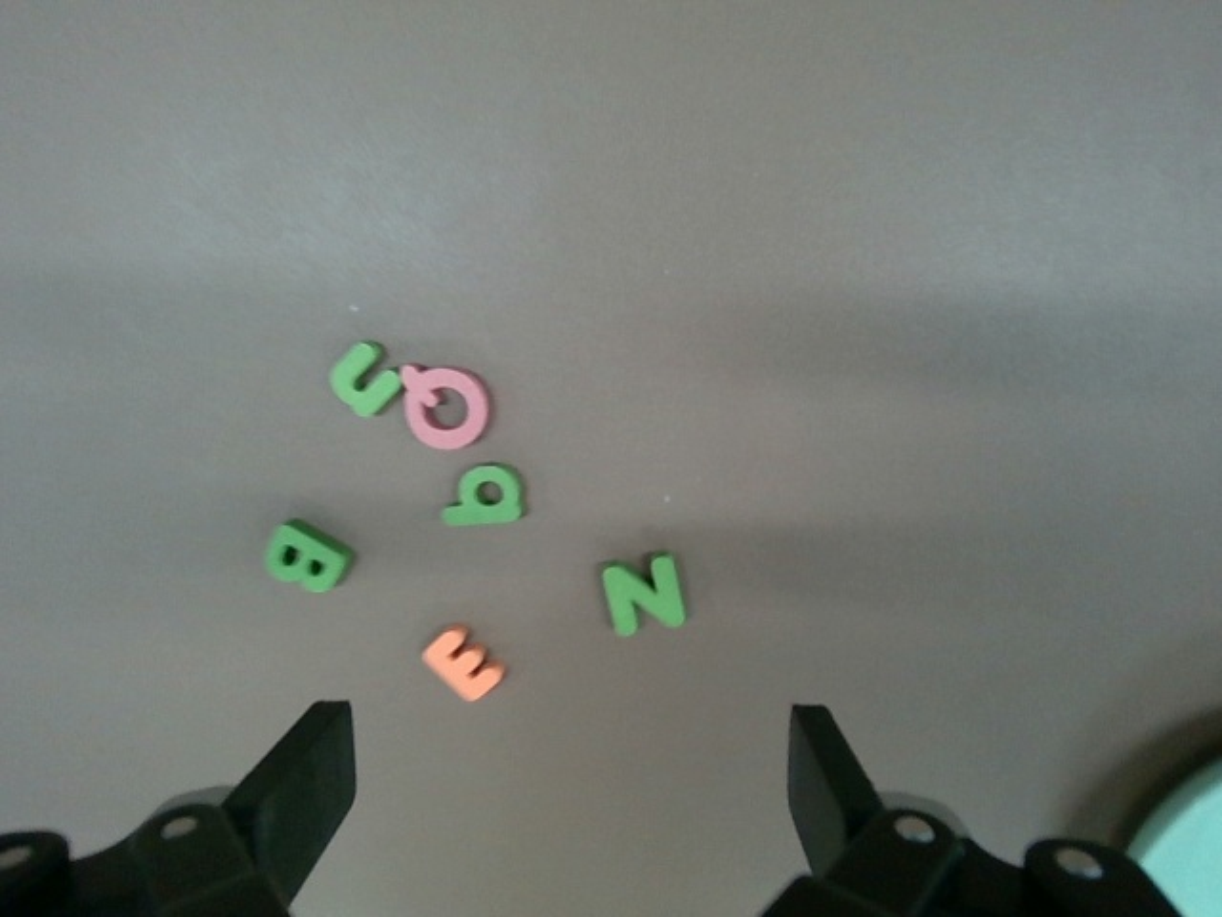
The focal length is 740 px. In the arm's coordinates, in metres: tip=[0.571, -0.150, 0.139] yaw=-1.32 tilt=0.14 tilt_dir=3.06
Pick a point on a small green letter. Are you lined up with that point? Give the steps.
Small green letter: pixel (308, 558)
Going straight down, the gripper lands at: (608, 537)
Error right in the image: about -0.127 m
Error up in the image: about -0.008 m
Image right, in the arm's axes = (cos(yaw), sin(yaw)) = (cos(-1.32), sin(-1.32)) = (0.248, -0.969)
Image up, in the arm's axes = (-sin(yaw), cos(yaw)) = (0.969, 0.248)
Move = error right * image right + error up * image up = -0.127 * (0.248, -0.969) + (-0.008) * (0.969, 0.248) = (-0.039, 0.121) m
Target = tip + move = (0.571, -0.150) + (-0.039, 0.121) = (0.532, -0.029) m
Distance to move = sqrt((-0.039)^2 + 0.121^2) = 0.127 m
Lined up (within 0.02 m)? 0.127 >= 0.02, so no
